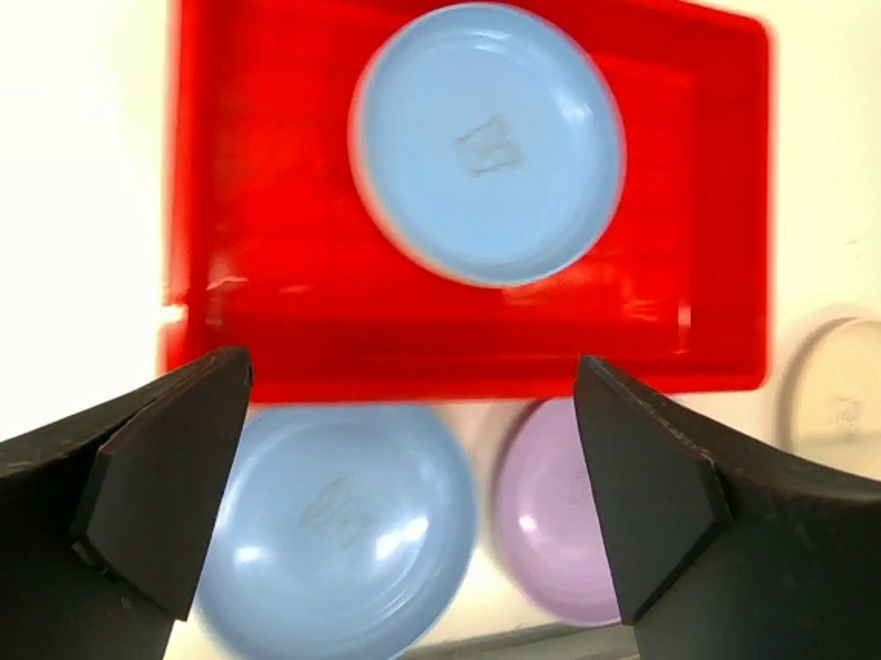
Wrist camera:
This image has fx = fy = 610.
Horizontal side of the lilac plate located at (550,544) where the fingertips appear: left
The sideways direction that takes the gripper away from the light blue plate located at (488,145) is left.
